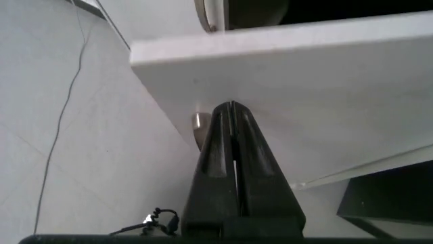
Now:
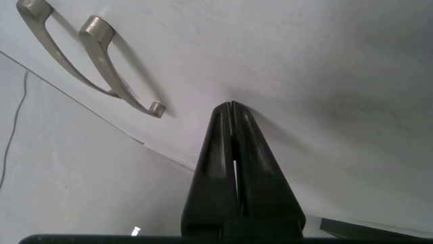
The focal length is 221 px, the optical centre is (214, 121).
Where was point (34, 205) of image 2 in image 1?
[79, 163]
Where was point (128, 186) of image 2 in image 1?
[160, 157]
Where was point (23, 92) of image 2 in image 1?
[79, 66]
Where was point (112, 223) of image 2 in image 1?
[143, 187]
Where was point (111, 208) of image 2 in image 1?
[143, 174]
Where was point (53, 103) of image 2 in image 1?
[103, 78]
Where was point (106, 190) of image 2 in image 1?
[141, 158]
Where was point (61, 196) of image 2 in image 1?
[101, 158]
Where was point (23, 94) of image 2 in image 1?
[79, 68]
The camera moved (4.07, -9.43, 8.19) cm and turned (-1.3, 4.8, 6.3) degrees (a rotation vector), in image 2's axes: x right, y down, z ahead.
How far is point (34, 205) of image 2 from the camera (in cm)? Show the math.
In image 1: (79, 163)
Lens distortion: small
Corrected for the turn = (79, 163) rotated by (1.3, -4.8, -6.3) degrees = (59, 176)
Shift in y = 176 - 205 = -29 px
Pixels from centre = 176 - 121 = 55 px
Depth = (focal length * move down - pixels from centre * move ahead) / shift = (221 * (-9.43) - 55 * 8.19) / (-29) = (-2084.03 - 450.45) / (-29) = -2534.48 / (-29) = 87.4 cm
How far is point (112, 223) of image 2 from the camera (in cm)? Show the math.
In image 1: (143, 187)
Lens distortion: small
Corrected for the turn = (143, 187) rotated by (1.3, -4.8, -6.3) degrees = (130, 192)
Shift in y = 192 - 223 = -31 px
Pixels from centre = 192 - 121 = 71 px
Depth = (focal length * move down - pixels from centre * move ahead) / shift = (221 * (-9.43) - 71 * 8.19) / (-31) = (-2084.03 - 581.49) / (-31) = -2665.52 / (-31) = 86.0 cm
